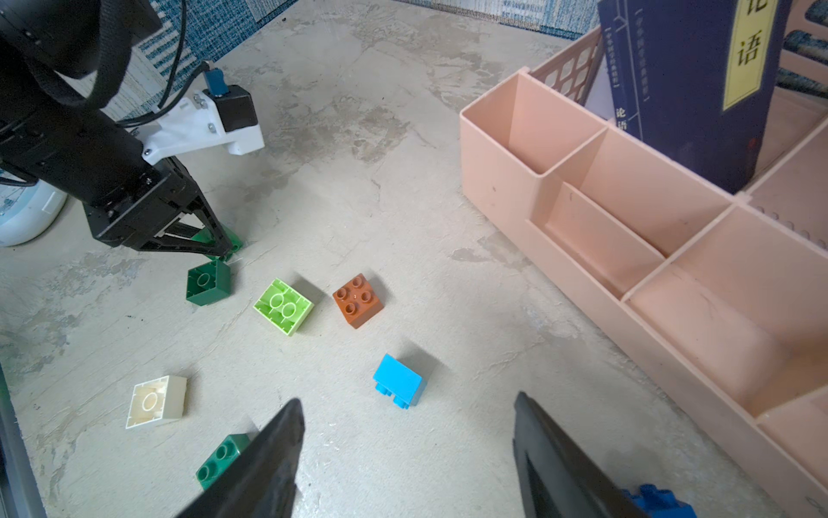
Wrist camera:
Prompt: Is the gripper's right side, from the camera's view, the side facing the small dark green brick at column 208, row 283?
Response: no

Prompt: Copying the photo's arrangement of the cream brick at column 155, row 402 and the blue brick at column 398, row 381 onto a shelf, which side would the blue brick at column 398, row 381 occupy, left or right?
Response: right

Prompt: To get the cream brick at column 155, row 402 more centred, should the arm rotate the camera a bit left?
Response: yes

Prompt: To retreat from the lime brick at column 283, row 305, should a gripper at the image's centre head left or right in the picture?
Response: right

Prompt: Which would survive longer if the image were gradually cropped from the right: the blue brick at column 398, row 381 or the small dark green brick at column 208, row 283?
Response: the small dark green brick

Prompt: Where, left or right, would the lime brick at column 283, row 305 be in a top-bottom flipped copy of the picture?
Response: left

